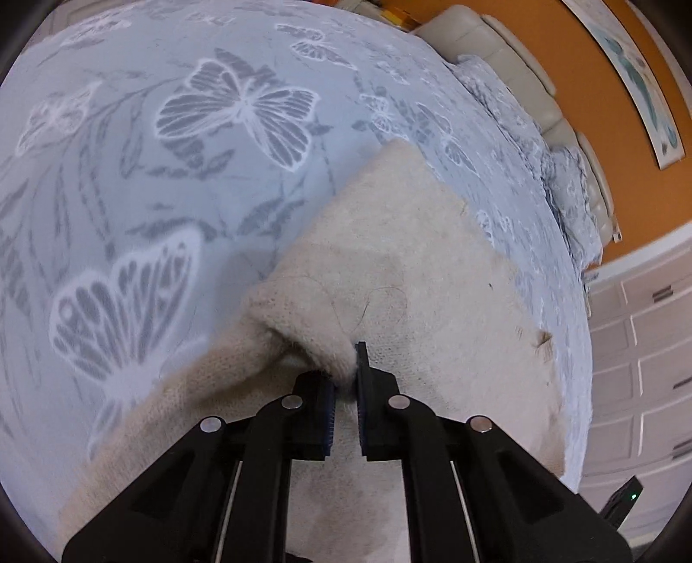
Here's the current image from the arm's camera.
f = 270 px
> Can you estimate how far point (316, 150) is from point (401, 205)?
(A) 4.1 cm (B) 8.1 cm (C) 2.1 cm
B
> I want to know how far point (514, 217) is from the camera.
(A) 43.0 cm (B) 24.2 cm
A
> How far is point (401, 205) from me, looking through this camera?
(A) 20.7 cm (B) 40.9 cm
A
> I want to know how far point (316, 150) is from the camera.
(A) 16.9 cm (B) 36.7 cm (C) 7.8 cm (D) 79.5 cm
A
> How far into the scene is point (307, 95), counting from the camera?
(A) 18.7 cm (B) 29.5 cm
A
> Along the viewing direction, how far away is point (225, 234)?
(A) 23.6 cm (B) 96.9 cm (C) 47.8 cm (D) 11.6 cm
D
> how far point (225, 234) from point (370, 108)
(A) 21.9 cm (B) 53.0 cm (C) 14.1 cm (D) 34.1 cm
A
